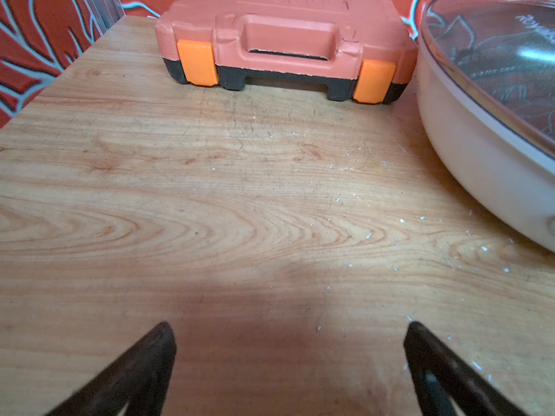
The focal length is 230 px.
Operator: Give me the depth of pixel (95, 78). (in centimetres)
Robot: about 27.0 cm
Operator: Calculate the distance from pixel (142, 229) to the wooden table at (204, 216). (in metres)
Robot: about 0.043 m
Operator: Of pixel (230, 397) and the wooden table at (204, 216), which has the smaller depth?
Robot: pixel (230, 397)
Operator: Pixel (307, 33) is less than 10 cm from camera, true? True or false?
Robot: false
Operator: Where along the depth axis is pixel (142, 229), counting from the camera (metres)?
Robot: about 0.172 m
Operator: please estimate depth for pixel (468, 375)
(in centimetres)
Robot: about 6.0 cm
